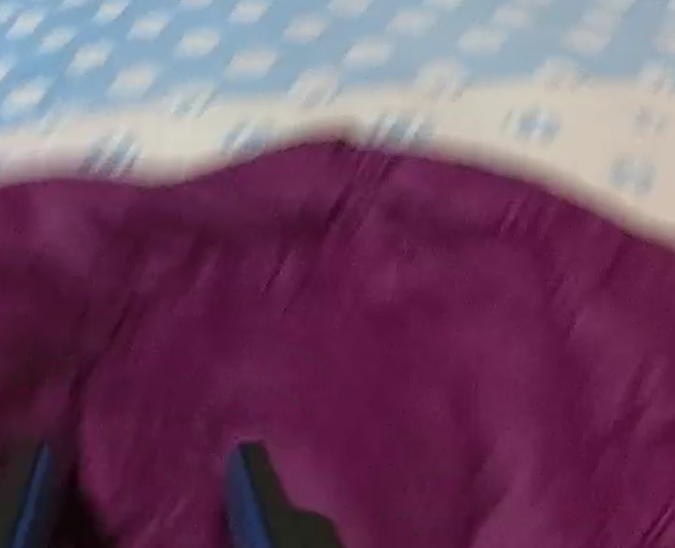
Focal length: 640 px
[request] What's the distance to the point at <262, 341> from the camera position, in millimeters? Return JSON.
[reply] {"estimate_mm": 179}
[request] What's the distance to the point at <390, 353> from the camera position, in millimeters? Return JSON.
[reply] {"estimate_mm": 179}
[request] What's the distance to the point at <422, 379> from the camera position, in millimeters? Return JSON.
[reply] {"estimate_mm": 172}
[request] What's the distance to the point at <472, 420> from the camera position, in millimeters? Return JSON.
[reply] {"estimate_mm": 163}
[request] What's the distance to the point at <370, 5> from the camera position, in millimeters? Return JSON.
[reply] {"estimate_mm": 412}
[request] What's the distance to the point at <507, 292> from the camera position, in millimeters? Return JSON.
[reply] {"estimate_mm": 199}
